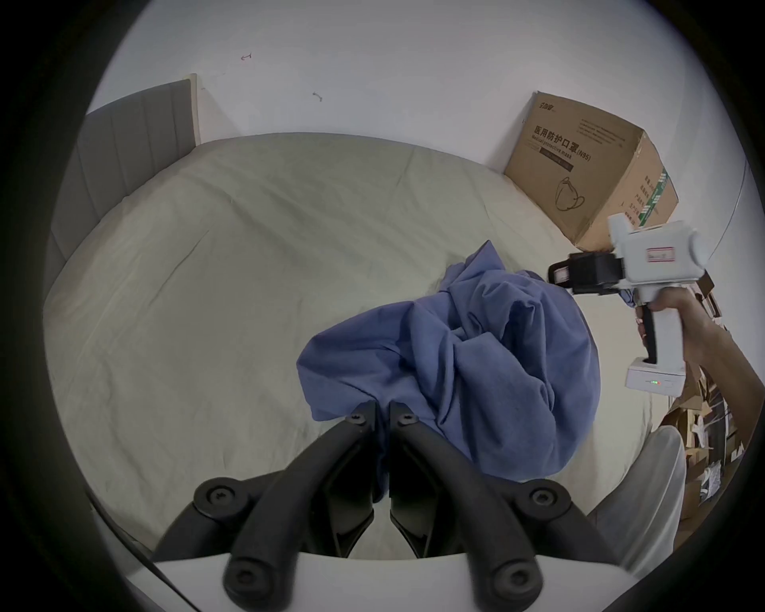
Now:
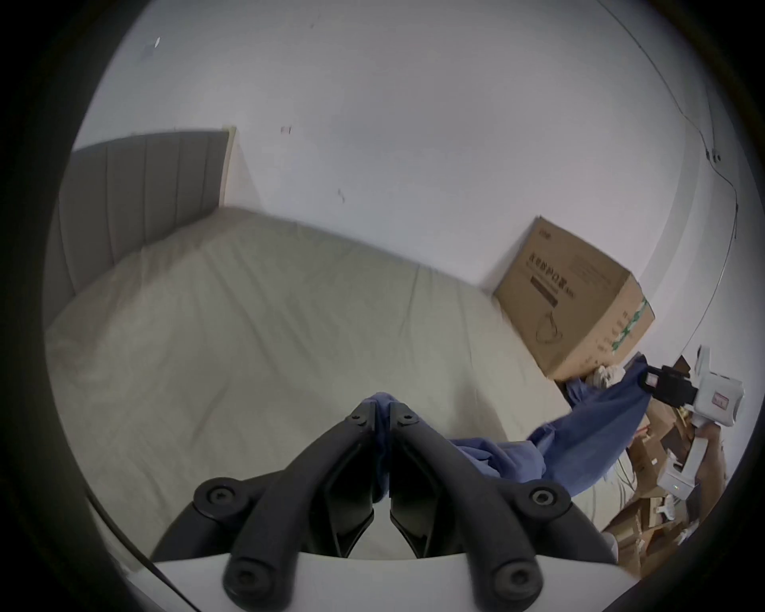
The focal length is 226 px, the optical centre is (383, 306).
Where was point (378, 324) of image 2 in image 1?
[370, 180]
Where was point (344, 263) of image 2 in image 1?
[329, 147]
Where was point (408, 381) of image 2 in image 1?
[411, 220]
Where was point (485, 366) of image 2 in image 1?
[504, 219]
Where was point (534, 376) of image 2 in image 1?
[561, 240]
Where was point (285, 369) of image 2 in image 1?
[261, 221]
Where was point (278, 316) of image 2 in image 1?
[256, 187]
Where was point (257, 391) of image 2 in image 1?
[227, 245]
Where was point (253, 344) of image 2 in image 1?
[227, 211]
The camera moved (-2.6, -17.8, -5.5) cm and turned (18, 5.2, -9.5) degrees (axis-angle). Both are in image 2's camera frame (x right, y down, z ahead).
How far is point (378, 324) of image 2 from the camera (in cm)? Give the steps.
In image 1: (370, 180)
Lens distortion: too large to triangulate
Depth ≈ 57.0 cm
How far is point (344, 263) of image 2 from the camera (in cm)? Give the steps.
In image 1: (329, 147)
Lens distortion: too large to triangulate
Depth ≈ 76.7 cm
